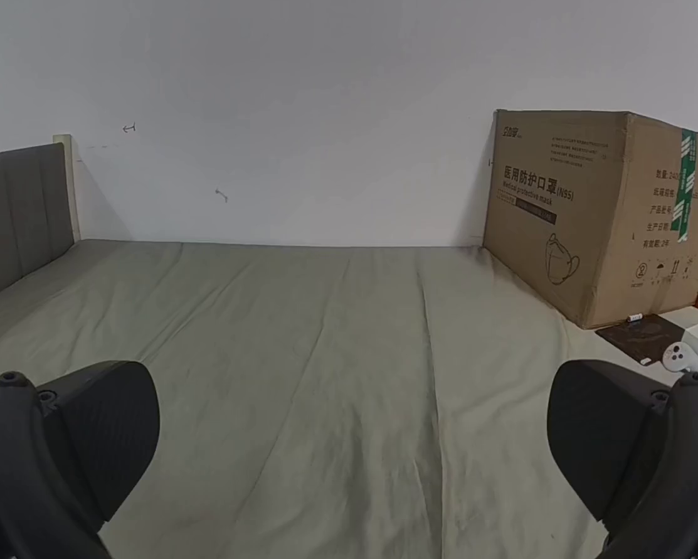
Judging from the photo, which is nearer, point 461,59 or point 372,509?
point 372,509

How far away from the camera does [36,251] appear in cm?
82.0

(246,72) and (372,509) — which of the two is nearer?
(372,509)

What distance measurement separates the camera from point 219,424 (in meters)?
0.475

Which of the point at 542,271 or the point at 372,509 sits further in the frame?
the point at 542,271

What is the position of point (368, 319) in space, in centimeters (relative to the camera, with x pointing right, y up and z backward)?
(4.2, -8.6, -77.4)

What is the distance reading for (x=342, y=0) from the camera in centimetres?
85.6

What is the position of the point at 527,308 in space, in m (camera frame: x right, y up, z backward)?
(0.436, -0.087, -0.818)

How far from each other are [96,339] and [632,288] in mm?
1183

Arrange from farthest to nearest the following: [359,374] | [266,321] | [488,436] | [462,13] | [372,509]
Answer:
[462,13] > [266,321] > [359,374] > [488,436] > [372,509]

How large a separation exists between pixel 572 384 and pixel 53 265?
121.1 centimetres

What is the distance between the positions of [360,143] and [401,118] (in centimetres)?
15.7

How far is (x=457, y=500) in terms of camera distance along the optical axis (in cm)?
37.8

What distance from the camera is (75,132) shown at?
3.065 feet

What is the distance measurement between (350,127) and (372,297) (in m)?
0.547

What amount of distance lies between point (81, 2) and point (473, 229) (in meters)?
1.660

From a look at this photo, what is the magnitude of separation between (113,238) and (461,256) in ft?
4.015

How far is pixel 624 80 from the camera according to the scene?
1017 mm

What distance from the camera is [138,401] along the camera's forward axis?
0.267ft

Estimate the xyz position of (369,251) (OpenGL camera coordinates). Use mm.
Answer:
(67, 91, -1155)

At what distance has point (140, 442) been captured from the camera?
0.078m

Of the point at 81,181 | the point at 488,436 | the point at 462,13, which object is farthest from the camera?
the point at 81,181

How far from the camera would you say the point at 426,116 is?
1.046 metres
